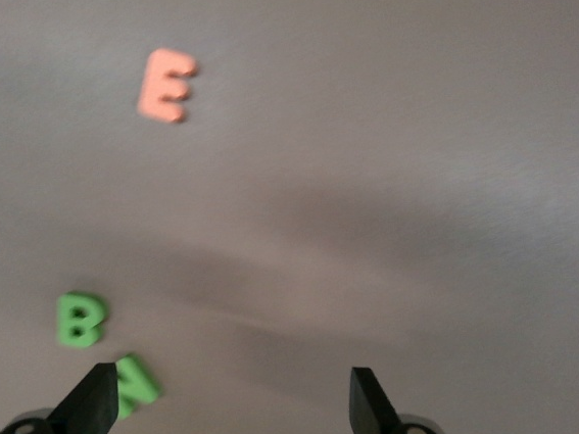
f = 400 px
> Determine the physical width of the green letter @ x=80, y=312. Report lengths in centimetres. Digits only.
2.5
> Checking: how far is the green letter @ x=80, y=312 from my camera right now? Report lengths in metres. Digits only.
0.232
